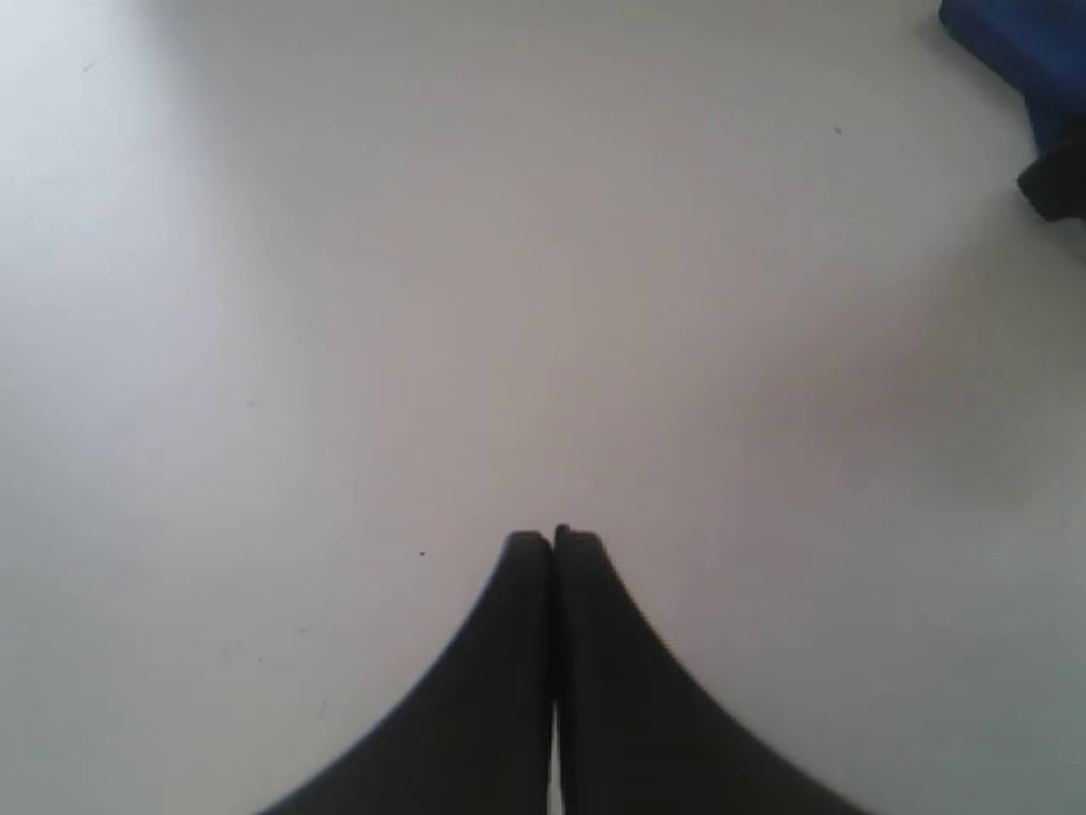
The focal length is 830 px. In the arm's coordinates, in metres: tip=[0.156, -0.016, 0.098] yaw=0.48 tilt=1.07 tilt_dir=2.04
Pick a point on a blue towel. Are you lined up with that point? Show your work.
Blue towel: at (1027, 44)
Spot straight below the gripper: (531, 801)
Gap right in the picture: about 0.220 m
Gap up in the picture: about 0.305 m
Picture right, in the arm's axes = (cos(yaw), sin(yaw)) = (cos(0.48), sin(0.48)) = (0.887, 0.462)
Picture up, in the arm's axes = (-sin(yaw), cos(yaw)) = (-0.462, 0.887)
Move = gap right * picture right + gap up * picture up = 0.220 * (0.887, 0.462) + 0.305 * (-0.462, 0.887) = (0.054, 0.372) m
New position = tip + move = (0.156, -0.016) + (0.054, 0.372) = (0.210, 0.356) m
Distance to move = sqrt(0.054^2 + 0.372^2) = 0.376 m
Lined up (within 0.02 m)? 0.376 >= 0.02, so no
